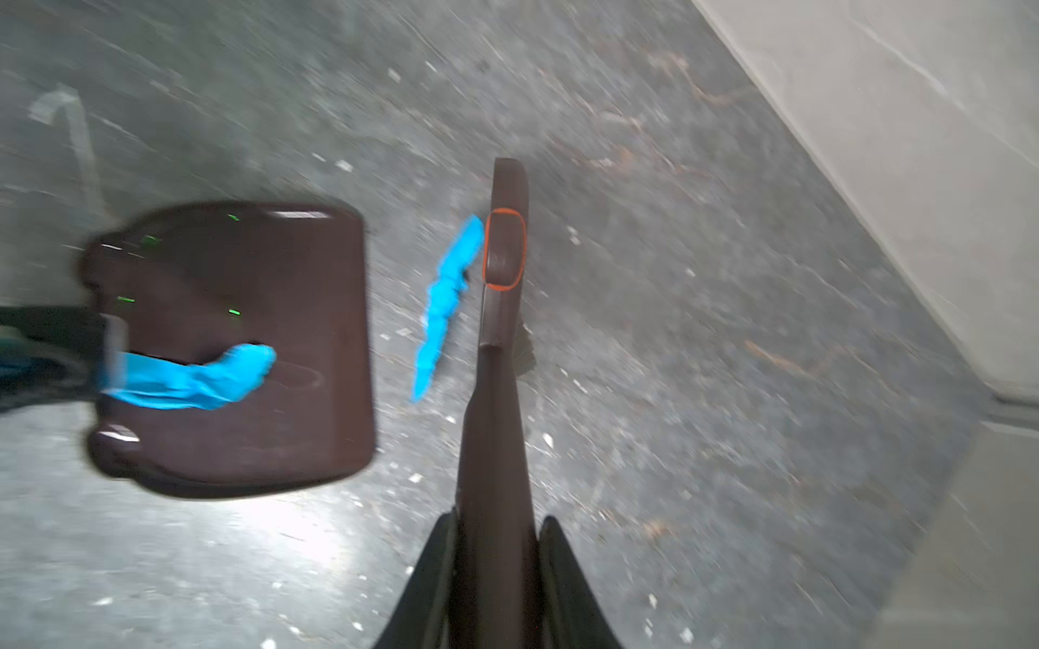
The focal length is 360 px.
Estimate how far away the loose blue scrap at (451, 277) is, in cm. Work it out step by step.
Actual size ≈ 11.6 cm
Edges: (414, 374), (476, 216)
Size in the image = √((476 - 414)² + (374 - 216)²) = 170 px
Distance = focal length × actual size / size in the image = 360 × 11.6 / 170 = 24.6 cm
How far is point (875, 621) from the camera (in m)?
0.356
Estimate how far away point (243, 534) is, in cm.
23.6
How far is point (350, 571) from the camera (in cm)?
25.0
